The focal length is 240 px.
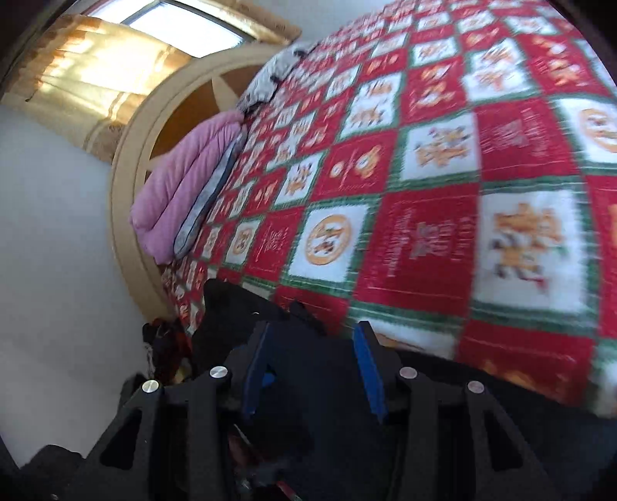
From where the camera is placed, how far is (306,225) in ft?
0.84

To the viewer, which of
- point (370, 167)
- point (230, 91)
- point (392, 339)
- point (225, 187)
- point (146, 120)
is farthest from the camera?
point (230, 91)

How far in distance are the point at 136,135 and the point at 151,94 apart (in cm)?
24.0

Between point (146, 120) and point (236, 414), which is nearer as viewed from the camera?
point (236, 414)

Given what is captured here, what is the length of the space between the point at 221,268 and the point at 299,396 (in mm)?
310

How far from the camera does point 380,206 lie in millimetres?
191

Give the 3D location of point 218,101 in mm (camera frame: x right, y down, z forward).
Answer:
(-485, -850, 947)

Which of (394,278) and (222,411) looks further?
(394,278)

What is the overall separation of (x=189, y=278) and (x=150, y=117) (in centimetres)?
85.8

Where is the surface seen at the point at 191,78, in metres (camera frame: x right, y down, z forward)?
(-0.622, -0.968, 0.814)

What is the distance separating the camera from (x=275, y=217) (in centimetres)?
32.1

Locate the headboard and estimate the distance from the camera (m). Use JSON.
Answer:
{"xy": [127, 154], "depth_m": 0.728}

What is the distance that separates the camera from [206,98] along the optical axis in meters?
0.90

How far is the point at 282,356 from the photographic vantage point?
172 millimetres

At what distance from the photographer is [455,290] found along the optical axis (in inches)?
4.81

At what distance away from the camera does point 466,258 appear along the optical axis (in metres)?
0.12

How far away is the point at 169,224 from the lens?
1.934 feet

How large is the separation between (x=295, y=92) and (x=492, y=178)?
672 mm
